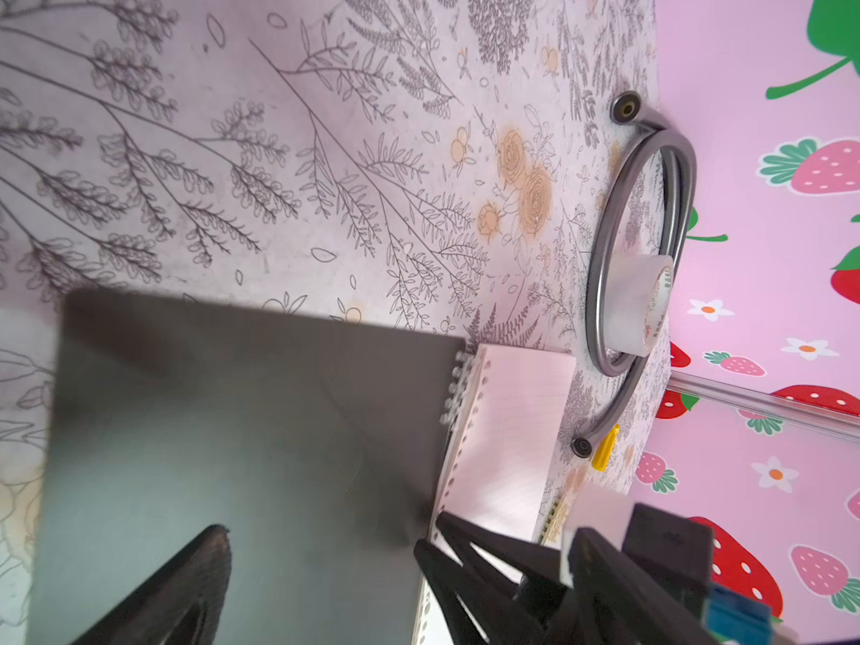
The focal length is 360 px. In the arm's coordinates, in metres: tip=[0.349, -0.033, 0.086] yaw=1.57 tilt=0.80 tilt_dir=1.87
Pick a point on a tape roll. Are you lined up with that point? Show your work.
Tape roll: pixel (632, 305)
Going straight down, the gripper lands at: (279, 432)
Error right in the picture ≈ 0.344 m
Error up in the picture ≈ 0.009 m
Picture right, in the arm's axes = (cos(yaw), sin(yaw)) = (cos(1.57), sin(1.57)) = (0.001, 1.000)
Picture up, in the arm's axes = (-sin(yaw), cos(yaw)) = (-1.000, 0.001)
Move = error right × picture right + error up × picture up = 0.344 × (0.001, 1.000) + 0.009 × (-1.000, 0.001) = (-0.009, 0.344) m
New position = tip + move = (0.349, -0.033) + (-0.009, 0.344) = (0.340, 0.311) m
Length of the move = √((-0.009)² + 0.344²) = 0.344 m
Lined up (within 0.02 m)? 0.344 ≥ 0.02, so no
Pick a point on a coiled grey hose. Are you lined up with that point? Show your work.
Coiled grey hose: pixel (597, 262)
Going straight down, the gripper lands at: (279, 432)
Error right in the picture ≈ 0.306 m
Error up in the picture ≈ 0.049 m
Picture right, in the arm's axes = (cos(yaw), sin(yaw)) = (cos(1.57), sin(1.57)) = (0.001, 1.000)
Picture up, in the arm's axes = (-sin(yaw), cos(yaw)) = (-1.000, 0.001)
Move = error right × picture right + error up × picture up = 0.306 × (0.001, 1.000) + 0.049 × (-1.000, 0.001) = (-0.049, 0.306) m
New position = tip + move = (0.349, -0.033) + (-0.049, 0.306) = (0.300, 0.273) m
Length of the move = √((-0.049)² + 0.306²) = 0.310 m
Lined up (within 0.02 m)? 0.310 ≥ 0.02, so no
